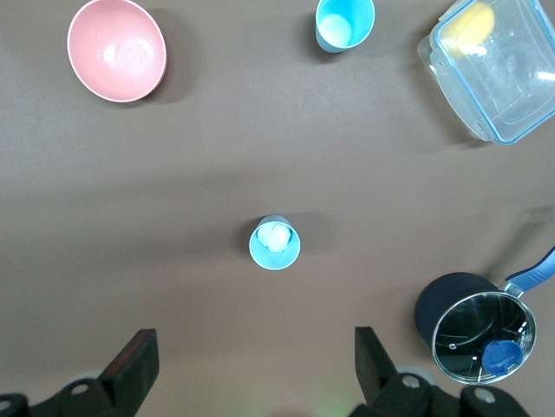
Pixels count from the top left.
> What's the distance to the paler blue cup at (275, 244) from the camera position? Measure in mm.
552
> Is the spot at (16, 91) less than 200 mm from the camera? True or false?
false
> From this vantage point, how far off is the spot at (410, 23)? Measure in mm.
505
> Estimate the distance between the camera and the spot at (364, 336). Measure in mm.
137
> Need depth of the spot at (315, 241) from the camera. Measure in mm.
586
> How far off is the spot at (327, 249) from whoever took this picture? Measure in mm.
590
